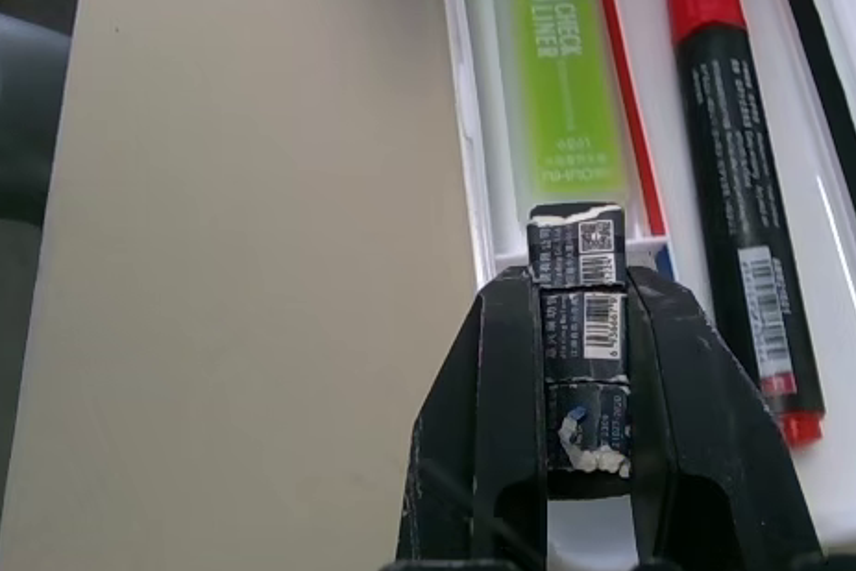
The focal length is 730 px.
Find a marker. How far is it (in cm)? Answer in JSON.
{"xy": [760, 316], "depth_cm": 13.8}
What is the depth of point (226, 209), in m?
0.161
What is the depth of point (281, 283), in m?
0.155
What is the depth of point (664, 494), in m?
0.079
